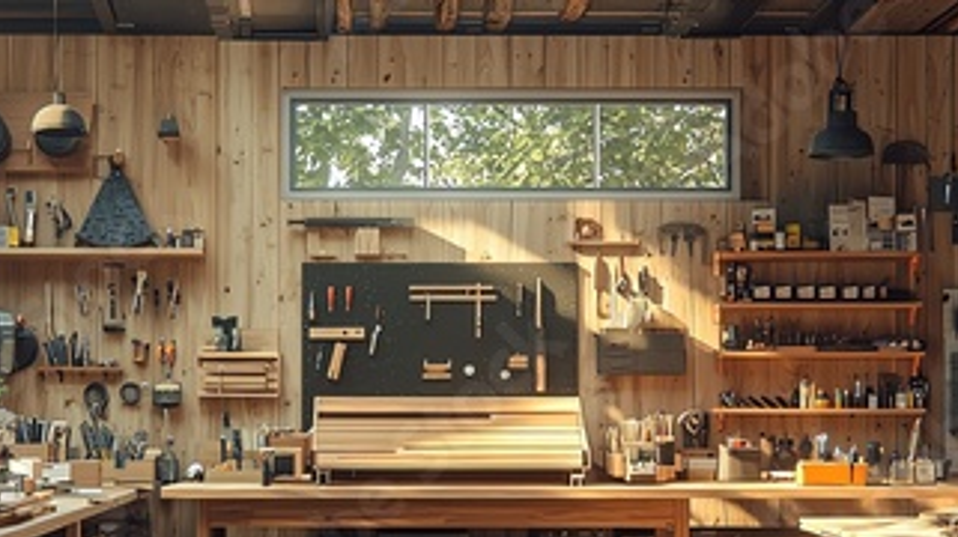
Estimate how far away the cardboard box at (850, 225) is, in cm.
882.8
